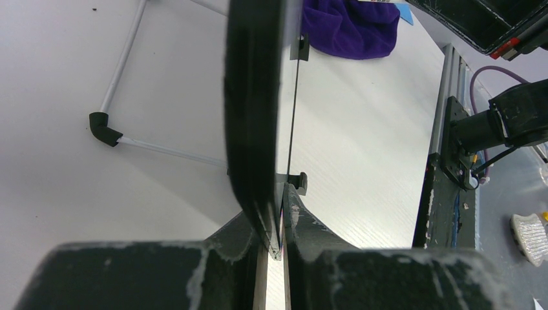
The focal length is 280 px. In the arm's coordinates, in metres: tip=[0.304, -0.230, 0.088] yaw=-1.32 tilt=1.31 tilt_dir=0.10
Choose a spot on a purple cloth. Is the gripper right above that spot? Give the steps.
Purple cloth: pixel (349, 26)
Going straight down, the gripper lands at: (219, 215)
Offset right in the picture ≈ 0.160 m
Offset up in the picture ≈ 0.272 m
Picture right, in the arm's axes = (cos(yaw), sin(yaw)) = (cos(-1.32), sin(-1.32)) = (0.248, -0.969)
Picture up, in the arm's axes = (-sin(yaw), cos(yaw)) = (0.969, 0.248)
Move = offset right * picture right + offset up * picture up = 0.160 * (0.248, -0.969) + 0.272 * (0.969, 0.248) = (0.303, -0.088) m
New position = tip + move = (0.304, -0.230) + (0.303, -0.088) = (0.607, -0.318) m
Length of the move = sqrt(0.303^2 + (-0.088)^2) = 0.316 m
Lined up (within 0.02 m)? 0.316 >= 0.02, so no
